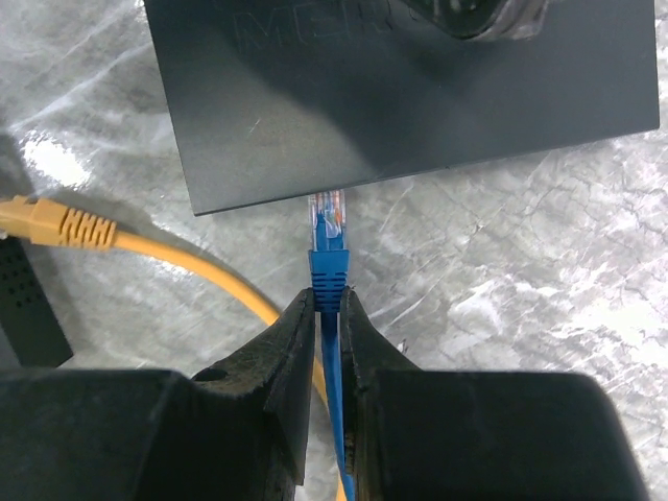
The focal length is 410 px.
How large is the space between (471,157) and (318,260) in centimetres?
6.0

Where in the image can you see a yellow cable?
(63, 223)

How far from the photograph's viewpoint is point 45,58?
13.7 cm

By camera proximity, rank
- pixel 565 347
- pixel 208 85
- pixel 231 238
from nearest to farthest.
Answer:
pixel 208 85, pixel 231 238, pixel 565 347

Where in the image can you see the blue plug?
(326, 235)

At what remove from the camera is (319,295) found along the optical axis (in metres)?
0.140

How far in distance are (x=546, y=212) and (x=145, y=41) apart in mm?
162

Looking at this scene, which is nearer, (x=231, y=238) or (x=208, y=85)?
(x=208, y=85)

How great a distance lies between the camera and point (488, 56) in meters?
0.127

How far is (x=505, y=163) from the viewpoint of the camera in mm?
160

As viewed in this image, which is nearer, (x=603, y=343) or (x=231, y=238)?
(x=231, y=238)

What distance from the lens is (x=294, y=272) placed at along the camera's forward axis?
0.157 m

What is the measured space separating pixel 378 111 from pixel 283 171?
3.4 centimetres

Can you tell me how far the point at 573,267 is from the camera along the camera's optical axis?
0.170m

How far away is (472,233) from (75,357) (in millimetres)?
159

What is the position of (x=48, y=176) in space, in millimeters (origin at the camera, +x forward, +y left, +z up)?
(142, 103, 25)

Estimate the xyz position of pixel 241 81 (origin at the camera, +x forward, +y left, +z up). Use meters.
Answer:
(0.121, 0.030, 0.049)

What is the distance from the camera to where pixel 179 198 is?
0.148 meters

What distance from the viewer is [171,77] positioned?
120 mm
